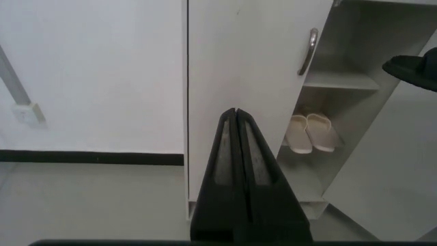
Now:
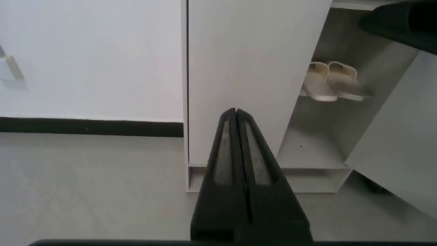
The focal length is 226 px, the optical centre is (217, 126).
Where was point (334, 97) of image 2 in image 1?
[309, 150]
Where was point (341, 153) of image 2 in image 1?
[320, 186]
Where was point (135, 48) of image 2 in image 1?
[142, 96]
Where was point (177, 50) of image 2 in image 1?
[179, 98]
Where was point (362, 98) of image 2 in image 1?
[333, 149]
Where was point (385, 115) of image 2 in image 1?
[351, 164]
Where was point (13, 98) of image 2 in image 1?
[34, 135]
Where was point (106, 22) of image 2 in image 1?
[117, 77]
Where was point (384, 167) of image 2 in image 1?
[353, 204]
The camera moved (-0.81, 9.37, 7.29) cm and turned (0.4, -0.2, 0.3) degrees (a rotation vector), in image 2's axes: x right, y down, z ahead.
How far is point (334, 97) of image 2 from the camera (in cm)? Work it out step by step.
In image 1: (309, 150)
Lens distortion: small
Without the rotation = (309, 150) rotated by (-0.4, 0.2, -0.3) degrees = (310, 151)
Disparity in y = 151 - 97 = 54 px
Pixels from centre = 151 - 126 = 25 px
Depth = (focal length · move down - pixels from centre · move ahead) / disparity = (226 · 9.37 - 25 · 7.29) / 54 = (2117.62 - 182.25) / 54 = 1935.37 / 54 = 35.8 cm
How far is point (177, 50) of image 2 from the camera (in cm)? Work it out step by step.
In image 1: (179, 98)
Lens distortion: small
Without the rotation = (179, 98) rotated by (-0.4, 0.2, -0.3) degrees = (180, 100)
Disparity in y = 100 - 50 = 50 px
Pixels from centre = 100 - 126 = -26 px
Depth = (focal length · move down - pixels from centre · move ahead) / disparity = (226 · 9.37 - (-26) · 7.29) / 50 = (2117.62 - (-189.54)) / 50 = 2307.16 / 50 = 46.1 cm
